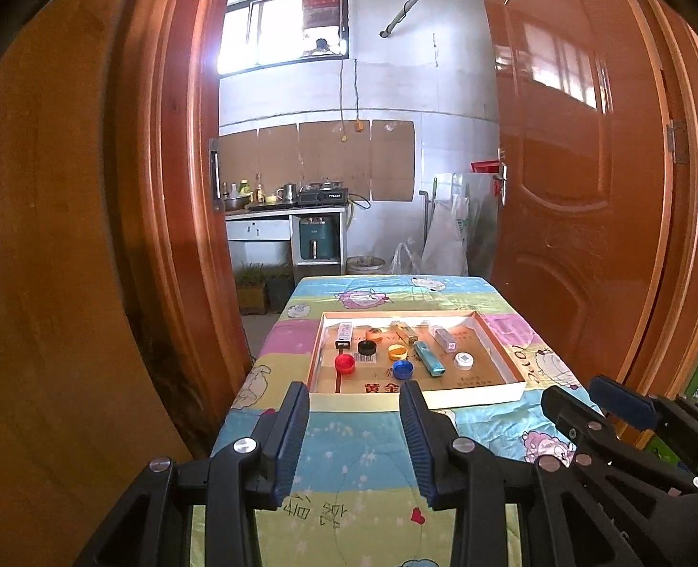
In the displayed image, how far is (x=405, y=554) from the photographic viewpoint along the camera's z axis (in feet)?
0.55

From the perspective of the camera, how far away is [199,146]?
0.932 feet

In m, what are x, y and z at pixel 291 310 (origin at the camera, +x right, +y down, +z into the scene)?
(-0.128, 0.059, 0.641)

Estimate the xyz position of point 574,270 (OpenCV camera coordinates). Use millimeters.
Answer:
(641, -56, 658)

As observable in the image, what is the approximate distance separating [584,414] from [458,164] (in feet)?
7.85

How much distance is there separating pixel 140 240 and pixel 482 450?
32.5 cm

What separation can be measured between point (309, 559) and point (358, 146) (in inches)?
92.23

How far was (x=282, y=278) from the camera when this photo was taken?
2034 millimetres

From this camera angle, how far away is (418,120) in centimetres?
201.0

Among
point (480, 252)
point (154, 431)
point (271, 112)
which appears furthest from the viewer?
point (271, 112)

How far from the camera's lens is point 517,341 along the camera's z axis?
48.5cm

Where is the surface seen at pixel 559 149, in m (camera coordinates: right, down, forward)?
(0.631, -0.433, 0.658)

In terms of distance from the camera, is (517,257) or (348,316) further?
(517,257)

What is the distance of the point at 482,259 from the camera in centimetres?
170.5

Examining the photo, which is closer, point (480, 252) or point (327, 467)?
point (327, 467)

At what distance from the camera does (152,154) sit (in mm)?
225

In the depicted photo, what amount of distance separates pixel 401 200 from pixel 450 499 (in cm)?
232.0

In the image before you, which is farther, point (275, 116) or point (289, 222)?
point (275, 116)

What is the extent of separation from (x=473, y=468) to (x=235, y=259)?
2.19m

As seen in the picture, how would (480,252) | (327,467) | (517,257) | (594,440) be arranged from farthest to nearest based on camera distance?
(480,252) → (517,257) → (327,467) → (594,440)

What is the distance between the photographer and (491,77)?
1805 mm

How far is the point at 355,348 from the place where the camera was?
478 mm

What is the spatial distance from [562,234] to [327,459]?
0.87 m
